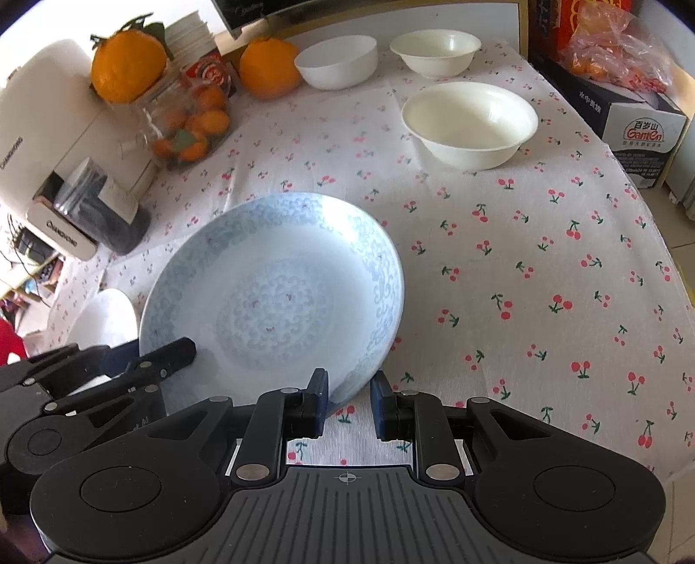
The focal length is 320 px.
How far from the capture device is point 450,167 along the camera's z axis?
0.25 meters

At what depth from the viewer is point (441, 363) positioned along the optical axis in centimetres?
18.3

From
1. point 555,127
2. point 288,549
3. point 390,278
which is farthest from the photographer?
point 555,127

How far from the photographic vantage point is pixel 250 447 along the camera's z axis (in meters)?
0.06

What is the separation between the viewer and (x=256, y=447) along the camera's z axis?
0.07 m

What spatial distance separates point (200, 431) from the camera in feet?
0.22

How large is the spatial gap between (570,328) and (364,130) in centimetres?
26.0

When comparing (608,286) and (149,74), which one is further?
(149,74)

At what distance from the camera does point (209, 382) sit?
0.557ft

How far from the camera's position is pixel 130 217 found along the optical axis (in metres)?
0.31

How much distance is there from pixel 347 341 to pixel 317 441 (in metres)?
0.07

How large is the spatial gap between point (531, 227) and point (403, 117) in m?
0.13

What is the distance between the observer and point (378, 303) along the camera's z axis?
6.34 inches

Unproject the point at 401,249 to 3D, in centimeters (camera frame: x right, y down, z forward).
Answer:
(3.7, -3.5, 22.4)

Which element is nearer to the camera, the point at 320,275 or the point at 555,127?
the point at 320,275

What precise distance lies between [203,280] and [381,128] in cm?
22.5

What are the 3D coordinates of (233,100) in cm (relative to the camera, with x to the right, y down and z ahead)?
(-17.4, -30.0, 39.9)

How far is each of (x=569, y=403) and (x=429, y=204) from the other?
0.17 m

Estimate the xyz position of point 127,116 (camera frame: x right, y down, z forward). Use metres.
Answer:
(-0.274, -0.226, 0.283)

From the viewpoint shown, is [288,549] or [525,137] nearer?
[288,549]

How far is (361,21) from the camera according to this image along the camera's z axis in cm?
34.9

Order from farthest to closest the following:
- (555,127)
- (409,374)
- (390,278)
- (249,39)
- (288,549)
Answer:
(249,39) > (555,127) > (409,374) > (390,278) > (288,549)

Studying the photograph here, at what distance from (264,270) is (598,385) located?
0.22 metres
